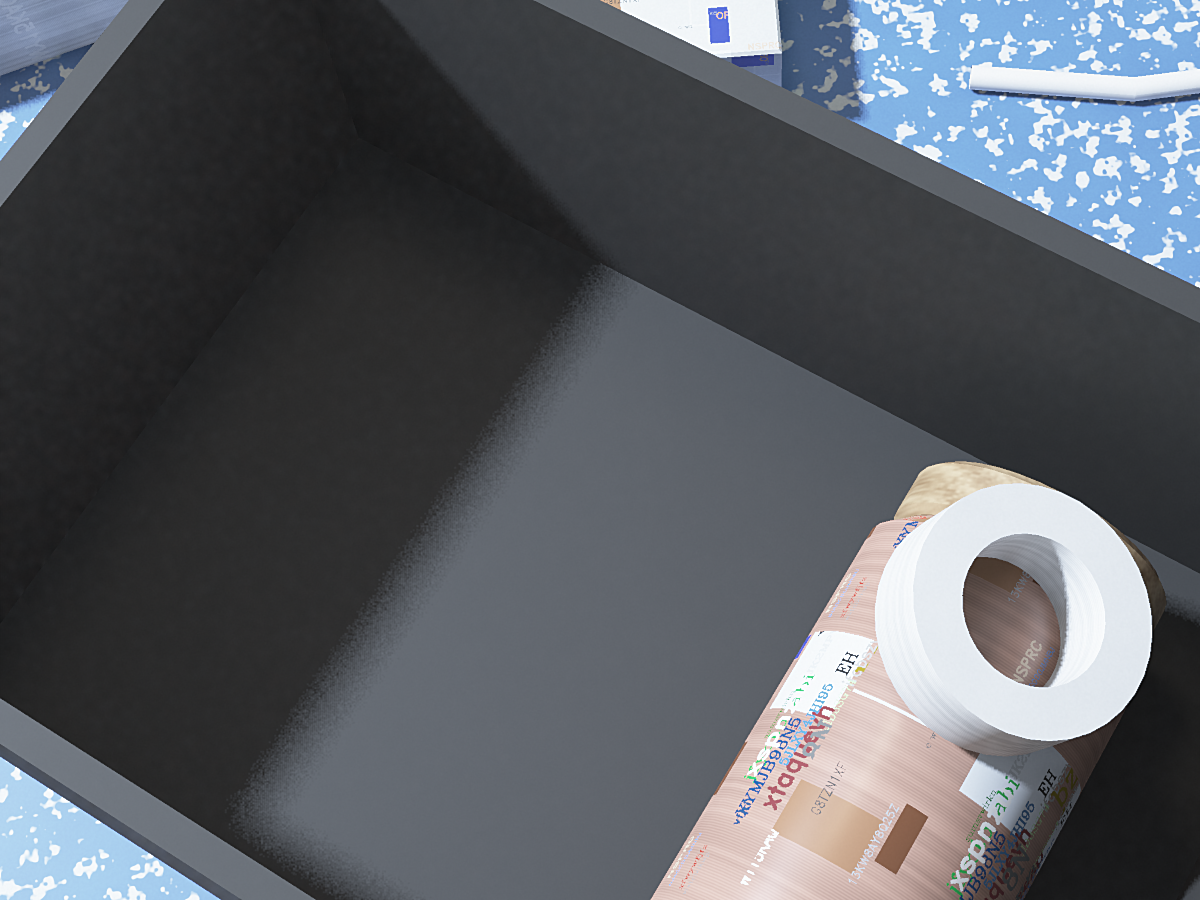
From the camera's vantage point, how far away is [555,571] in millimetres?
523

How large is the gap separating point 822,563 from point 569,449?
7.2 cm

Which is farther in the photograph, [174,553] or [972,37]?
[972,37]

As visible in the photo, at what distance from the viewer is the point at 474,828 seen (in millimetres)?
499

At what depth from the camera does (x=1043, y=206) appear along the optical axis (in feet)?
1.823

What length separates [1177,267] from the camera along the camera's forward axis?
0.546 meters

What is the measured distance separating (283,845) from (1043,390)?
212 millimetres

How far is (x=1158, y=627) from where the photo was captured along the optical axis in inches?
19.92

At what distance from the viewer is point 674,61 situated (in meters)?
0.441

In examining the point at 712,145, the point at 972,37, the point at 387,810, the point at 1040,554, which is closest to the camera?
the point at 1040,554

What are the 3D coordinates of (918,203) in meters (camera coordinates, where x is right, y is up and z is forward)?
(0.067, 0.052, 0.431)

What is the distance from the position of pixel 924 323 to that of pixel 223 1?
0.590 feet

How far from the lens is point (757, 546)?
52.1 cm

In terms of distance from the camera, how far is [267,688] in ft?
1.693

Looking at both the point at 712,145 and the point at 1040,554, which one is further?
the point at 712,145

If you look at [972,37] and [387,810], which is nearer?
[387,810]

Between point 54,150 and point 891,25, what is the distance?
0.248 meters

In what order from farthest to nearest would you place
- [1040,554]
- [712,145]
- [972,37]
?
1. [972,37]
2. [712,145]
3. [1040,554]

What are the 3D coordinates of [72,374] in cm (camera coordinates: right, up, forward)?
(-12.8, 1.8, 49.9)

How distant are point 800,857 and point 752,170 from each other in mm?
152

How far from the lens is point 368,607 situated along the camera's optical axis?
522 millimetres

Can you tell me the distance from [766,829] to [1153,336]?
0.427ft

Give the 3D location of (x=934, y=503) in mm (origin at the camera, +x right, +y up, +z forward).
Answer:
(75, -12, 462)
